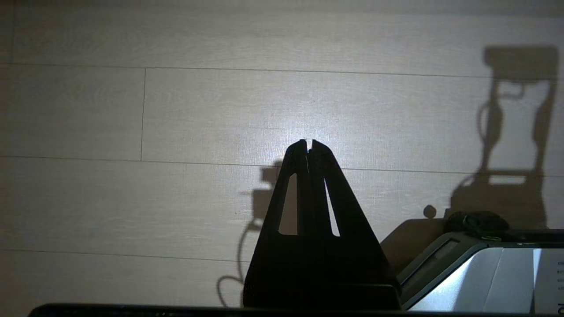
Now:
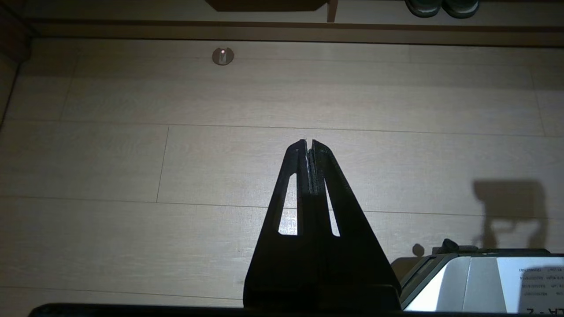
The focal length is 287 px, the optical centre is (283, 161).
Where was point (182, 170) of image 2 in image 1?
[166, 123]
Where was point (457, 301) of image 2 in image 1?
[479, 295]
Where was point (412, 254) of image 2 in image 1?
[423, 216]
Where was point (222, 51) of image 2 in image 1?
out of view
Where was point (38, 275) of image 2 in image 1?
[25, 238]
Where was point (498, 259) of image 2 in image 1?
[534, 251]
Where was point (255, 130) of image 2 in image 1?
[249, 74]
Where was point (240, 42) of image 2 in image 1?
out of view
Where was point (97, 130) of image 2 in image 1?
[60, 75]
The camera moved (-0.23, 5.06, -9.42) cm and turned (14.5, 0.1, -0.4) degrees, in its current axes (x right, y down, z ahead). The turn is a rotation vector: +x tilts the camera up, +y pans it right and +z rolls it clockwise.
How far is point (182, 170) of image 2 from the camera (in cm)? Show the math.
Same point in image 1: (166, 123)
Lens distortion: small
Corrected for the turn = (166, 123) rotated by (-14.5, -0.1, 0.4) degrees = (166, 195)
Parallax in y = 195 - 170 = 25 px
Pixels from centre = 195 - 161 = 34 px
Depth = (focal length * move down - pixels from centre * move ahead) / parallax = (287 * 5.06 - 34 * (-9.42)) / 25 = (1452.22 - (-320.28)) / 25 = 1772.5 / 25 = 70.9 cm
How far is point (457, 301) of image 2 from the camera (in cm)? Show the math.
Same point in image 1: (479, 295)
Lens distortion: small
Corrected for the turn = (479, 295) rotated by (-14.5, -0.1, 0.4) degrees = (511, 399)
Parallax in y = 399 - 301 = 98 px
Pixels from centre = 399 - 161 = 238 px
Depth = (focal length * move down - pixels from centre * move ahead) / parallax = (287 * 5.06 - 238 * (-9.42)) / 98 = (1452.22 - (-2241.96)) / 98 = 3694.18 / 98 = 37.7 cm
